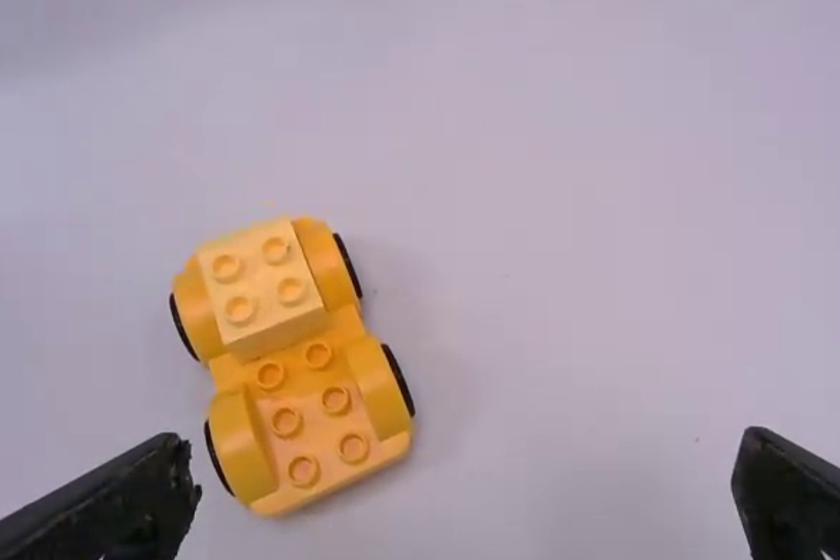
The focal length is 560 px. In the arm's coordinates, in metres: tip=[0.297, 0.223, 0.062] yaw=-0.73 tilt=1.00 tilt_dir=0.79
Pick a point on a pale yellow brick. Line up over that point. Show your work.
Pale yellow brick: pixel (262, 287)
Going straight down, the gripper lands at: (445, 525)
Offset right in the image ≈ -0.058 m
Offset up in the image ≈ 0.063 m
Image right, in the arm's axes = (cos(yaw), sin(yaw)) = (cos(-0.73), sin(-0.73)) = (0.745, -0.667)
Image up, in the arm's axes = (-sin(yaw), cos(yaw)) = (0.667, 0.745)
Move = offset right * image right + offset up * image up = -0.058 * (0.745, -0.667) + 0.063 * (0.667, 0.745) = (-0.001, 0.086) m
New position = tip + move = (0.297, 0.223) + (-0.001, 0.086) = (0.296, 0.309) m
Length of the move = sqrt((-0.001)^2 + 0.086^2) = 0.086 m
Already lined up (within 0.02 m)? 0.086 >= 0.02, so no
